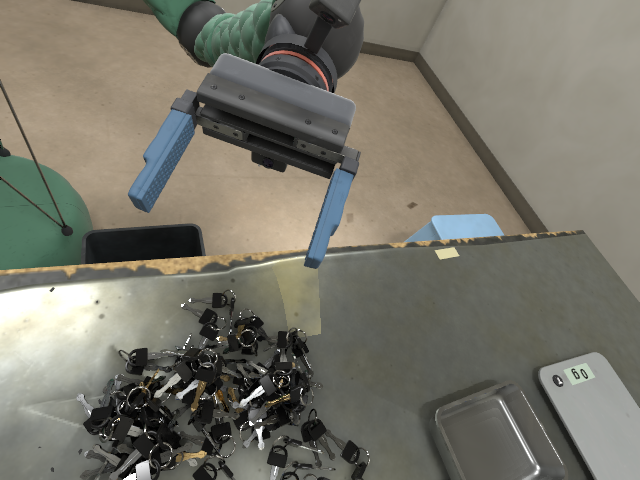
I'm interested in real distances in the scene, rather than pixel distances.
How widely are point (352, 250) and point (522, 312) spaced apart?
1.093 feet

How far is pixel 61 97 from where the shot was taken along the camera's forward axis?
1601 mm

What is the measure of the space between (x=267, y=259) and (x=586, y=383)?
0.547 metres

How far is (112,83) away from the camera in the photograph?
1753 mm

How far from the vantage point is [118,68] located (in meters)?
1.830

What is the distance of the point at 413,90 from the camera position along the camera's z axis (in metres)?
2.715

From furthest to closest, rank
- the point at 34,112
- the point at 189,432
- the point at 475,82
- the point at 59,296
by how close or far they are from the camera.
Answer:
the point at 475,82 > the point at 34,112 > the point at 59,296 > the point at 189,432

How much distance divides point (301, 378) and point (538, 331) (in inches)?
17.97

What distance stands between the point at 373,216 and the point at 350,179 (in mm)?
1547

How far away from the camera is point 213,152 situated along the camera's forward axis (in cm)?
169.4

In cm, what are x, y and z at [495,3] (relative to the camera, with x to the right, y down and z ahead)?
(114.9, -154.8, 226.1)

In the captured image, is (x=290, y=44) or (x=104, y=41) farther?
(x=104, y=41)

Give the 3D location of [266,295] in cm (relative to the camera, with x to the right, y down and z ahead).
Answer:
(-7.6, 7.9, 49.3)

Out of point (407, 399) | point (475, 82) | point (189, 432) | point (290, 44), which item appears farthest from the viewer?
point (475, 82)

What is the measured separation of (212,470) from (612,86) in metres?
2.275

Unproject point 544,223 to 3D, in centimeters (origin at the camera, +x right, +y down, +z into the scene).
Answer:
(132.8, -9.8, 204.3)

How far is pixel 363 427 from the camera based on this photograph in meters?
0.432

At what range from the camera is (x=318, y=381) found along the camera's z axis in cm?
44.7

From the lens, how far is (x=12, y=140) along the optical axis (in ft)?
4.586

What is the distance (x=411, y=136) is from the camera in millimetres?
2324

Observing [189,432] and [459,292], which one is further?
[459,292]

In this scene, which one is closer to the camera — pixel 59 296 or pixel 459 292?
pixel 59 296

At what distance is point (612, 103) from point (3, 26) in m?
3.070
